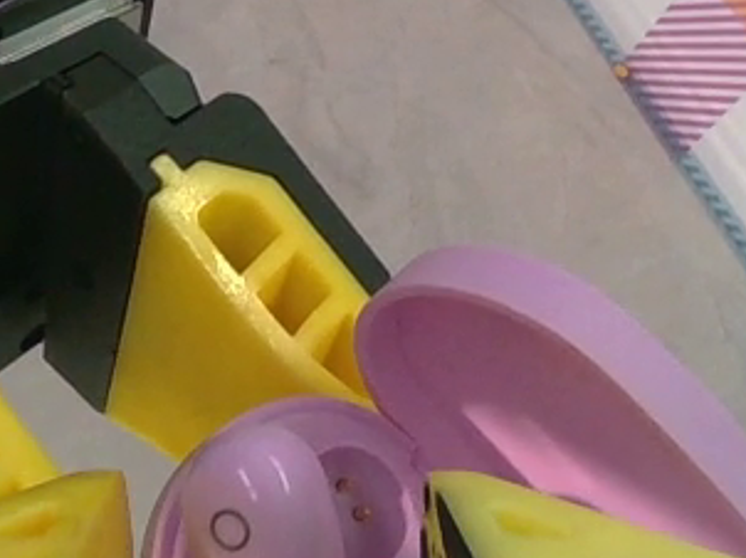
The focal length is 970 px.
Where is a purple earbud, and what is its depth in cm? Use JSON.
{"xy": [265, 549], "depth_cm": 9.7}
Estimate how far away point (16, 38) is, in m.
0.139
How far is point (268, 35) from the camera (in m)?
0.596
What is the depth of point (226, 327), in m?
0.128
